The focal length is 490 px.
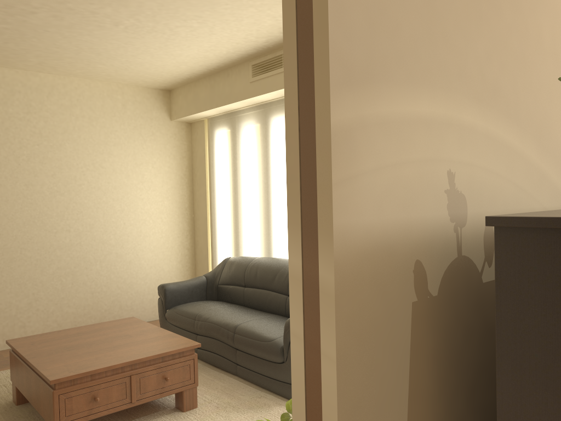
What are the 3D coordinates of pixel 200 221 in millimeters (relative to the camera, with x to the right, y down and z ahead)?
(-1072, 144, 6536)

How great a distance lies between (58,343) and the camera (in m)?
3.68

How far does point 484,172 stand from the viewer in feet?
3.61

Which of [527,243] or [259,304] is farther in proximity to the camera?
[259,304]

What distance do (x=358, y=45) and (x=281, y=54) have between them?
4.11 metres

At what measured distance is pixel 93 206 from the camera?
5.79 meters

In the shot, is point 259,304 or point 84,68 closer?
point 259,304

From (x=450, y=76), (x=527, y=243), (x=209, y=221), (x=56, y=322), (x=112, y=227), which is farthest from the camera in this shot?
(x=209, y=221)

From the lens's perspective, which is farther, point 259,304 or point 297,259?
point 259,304

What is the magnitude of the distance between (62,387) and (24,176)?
3.10 meters

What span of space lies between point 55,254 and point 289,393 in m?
3.33

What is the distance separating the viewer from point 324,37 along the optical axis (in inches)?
30.6

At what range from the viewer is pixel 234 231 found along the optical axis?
19.4 ft

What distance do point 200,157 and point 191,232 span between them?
40.8 inches

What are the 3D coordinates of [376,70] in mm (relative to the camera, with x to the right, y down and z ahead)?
(167, -243, 847)

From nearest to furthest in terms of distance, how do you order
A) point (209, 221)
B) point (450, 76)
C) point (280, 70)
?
point (450, 76) < point (280, 70) < point (209, 221)

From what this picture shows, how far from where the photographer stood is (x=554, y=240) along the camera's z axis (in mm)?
755

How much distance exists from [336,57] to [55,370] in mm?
3023

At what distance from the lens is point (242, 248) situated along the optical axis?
228 inches

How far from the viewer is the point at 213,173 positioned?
622 cm

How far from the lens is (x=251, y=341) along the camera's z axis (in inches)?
157

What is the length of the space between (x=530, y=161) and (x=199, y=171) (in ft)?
18.2

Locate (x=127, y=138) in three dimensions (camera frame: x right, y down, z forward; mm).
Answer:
(-1909, -891, 6058)
